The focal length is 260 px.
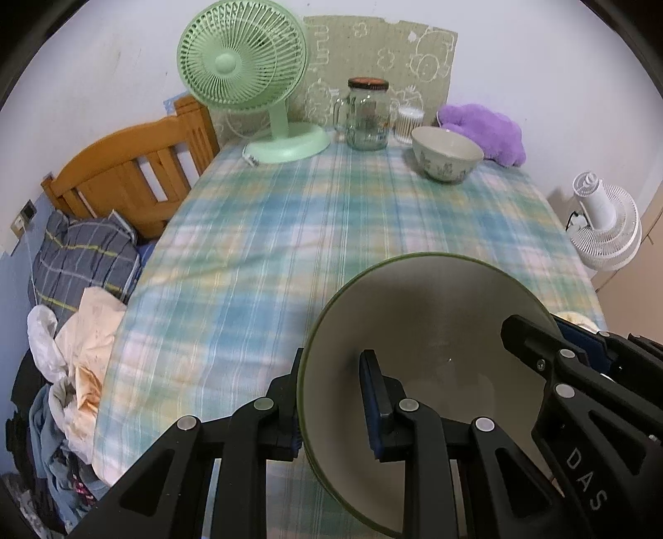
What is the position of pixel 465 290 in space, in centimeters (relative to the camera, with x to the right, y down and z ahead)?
(7.0, 0.1, 12.2)

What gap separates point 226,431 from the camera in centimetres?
6.8

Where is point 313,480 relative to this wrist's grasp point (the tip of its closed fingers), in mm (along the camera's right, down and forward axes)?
(-17, 123, 36)

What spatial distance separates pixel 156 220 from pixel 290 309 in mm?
800

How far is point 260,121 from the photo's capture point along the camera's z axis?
490 mm

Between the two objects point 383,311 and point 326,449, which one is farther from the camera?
point 383,311

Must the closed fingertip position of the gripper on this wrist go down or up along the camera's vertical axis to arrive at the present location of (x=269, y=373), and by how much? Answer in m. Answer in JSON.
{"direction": "down", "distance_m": 0.042}

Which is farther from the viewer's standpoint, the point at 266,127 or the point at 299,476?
the point at 266,127

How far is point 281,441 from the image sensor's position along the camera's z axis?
0.215ft

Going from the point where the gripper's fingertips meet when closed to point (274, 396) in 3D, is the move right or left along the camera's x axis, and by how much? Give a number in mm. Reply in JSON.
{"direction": "left", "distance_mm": 21}

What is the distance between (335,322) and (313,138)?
0.442m

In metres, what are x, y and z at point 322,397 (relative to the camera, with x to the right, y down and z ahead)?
(-0.004, 0.041, 0.089)

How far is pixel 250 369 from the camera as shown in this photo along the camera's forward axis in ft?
0.722

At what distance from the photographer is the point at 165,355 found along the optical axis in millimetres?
224

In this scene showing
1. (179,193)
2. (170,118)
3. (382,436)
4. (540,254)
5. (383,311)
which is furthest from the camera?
(179,193)

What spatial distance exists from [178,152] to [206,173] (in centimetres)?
26.9

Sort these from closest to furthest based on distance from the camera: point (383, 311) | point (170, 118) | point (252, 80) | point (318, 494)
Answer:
point (383, 311)
point (318, 494)
point (252, 80)
point (170, 118)

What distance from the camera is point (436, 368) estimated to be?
140 millimetres

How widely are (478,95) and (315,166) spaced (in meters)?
0.424

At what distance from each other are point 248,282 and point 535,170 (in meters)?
0.785

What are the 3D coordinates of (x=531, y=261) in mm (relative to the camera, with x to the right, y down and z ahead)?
(282, -39, 284)

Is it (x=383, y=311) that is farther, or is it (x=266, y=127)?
(x=266, y=127)

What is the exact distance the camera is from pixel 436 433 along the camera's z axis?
61 mm

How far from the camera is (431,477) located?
0.046 metres

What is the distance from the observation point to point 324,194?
35.3cm

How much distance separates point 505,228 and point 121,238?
1.050m

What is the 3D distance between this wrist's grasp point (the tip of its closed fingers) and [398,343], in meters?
0.037
